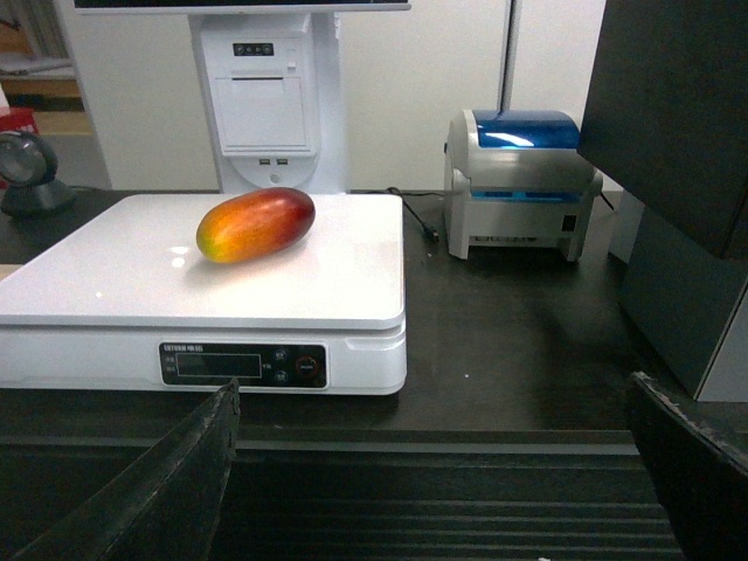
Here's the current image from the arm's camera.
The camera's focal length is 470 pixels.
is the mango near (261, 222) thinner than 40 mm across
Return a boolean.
False

